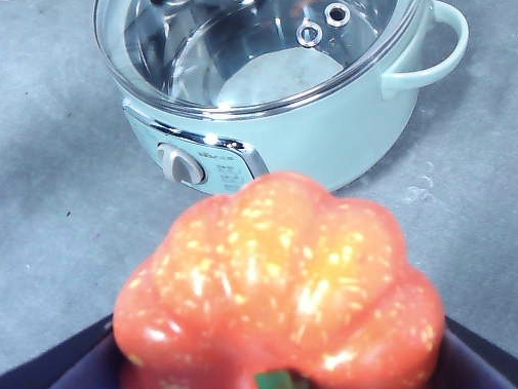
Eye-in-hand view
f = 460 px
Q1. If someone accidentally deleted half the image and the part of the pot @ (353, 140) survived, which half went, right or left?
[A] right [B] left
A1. [B] left

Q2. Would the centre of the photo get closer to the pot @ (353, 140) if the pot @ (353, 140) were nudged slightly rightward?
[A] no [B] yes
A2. [A] no

